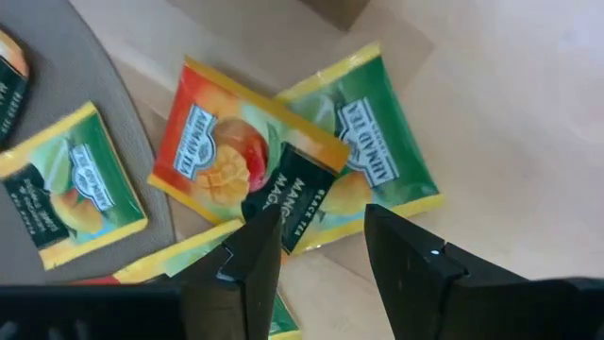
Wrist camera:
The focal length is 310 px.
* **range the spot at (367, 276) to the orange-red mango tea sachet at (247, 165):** 68 millimeters.
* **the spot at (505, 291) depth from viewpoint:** 47 millimeters.
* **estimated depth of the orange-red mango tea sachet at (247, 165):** 122 millimeters.
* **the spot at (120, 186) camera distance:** 144 millimeters.
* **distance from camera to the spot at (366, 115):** 115 millimeters.
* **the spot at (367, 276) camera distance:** 128 millimeters.
